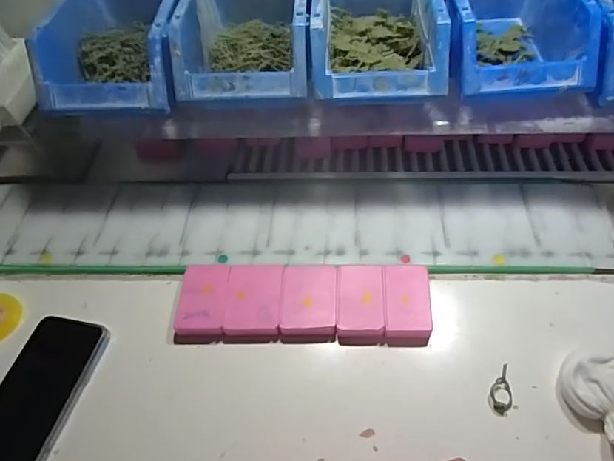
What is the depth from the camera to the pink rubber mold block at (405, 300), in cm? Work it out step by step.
Edge pixels: (407, 264), (409, 346)
Physical span across the view ≈ 8.0 cm
Apparent span = √((409 − 407)² + (346 − 264)²) = 82 px
Focal length ≈ 430 px
Distance = focal length × physical span ÷ apparent span = 430 × 8.0 ÷ 82 = 42.0 cm
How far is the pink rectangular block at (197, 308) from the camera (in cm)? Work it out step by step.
Edge pixels: (205, 265), (196, 342)
Physical span across the view ≈ 7.6 cm
Apparent span = √((205 − 196)² + (342 − 265)²) = 78 px
Distance = focal length × physical span ÷ apparent span = 430 × 7.6 ÷ 78 = 41.9 cm
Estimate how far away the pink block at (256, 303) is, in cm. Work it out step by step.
Edge pixels: (252, 265), (252, 341)
Physical span across the view ≈ 7.5 cm
Apparent span = 341 − 265 = 76 px
Distance = focal length × physical span ÷ apparent span = 430 × 7.5 ÷ 76 = 42.4 cm
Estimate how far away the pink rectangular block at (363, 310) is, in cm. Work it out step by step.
Edge pixels: (361, 265), (360, 345)
Physical span across the view ≈ 7.7 cm
Apparent span = √((361 − 360)² + (345 − 265)²) = 80 px
Distance = focal length × physical span ÷ apparent span = 430 × 7.7 ÷ 80 = 41.4 cm
